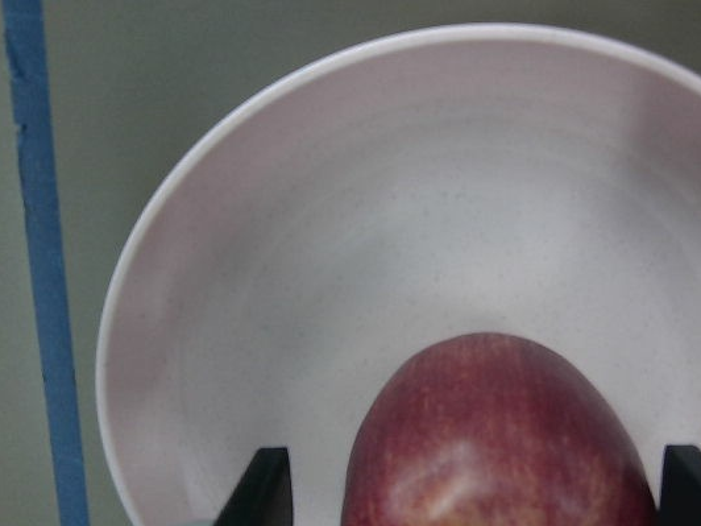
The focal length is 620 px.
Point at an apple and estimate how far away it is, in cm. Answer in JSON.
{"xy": [500, 508], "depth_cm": 11.2}
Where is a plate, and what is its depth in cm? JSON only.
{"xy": [548, 185], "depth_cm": 15.6}
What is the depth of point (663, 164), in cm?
14.7
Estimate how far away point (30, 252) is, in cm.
17.2
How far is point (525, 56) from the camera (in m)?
0.131
